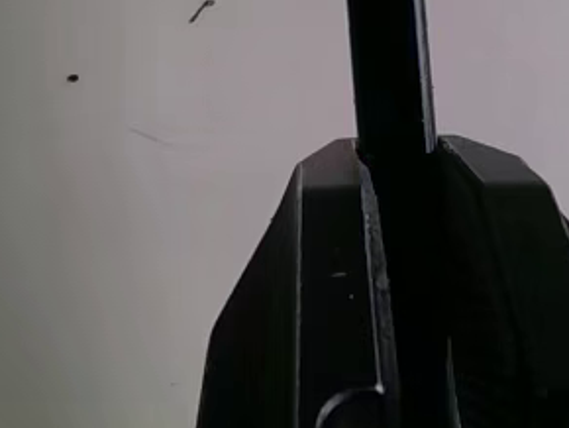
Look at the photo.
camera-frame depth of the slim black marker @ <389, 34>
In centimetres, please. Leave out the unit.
9.0
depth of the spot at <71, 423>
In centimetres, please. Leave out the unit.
13.6
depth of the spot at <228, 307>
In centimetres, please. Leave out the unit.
7.1
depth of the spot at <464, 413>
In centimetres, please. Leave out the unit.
7.8
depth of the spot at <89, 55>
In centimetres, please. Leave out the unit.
14.8
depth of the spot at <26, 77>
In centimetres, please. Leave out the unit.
14.4
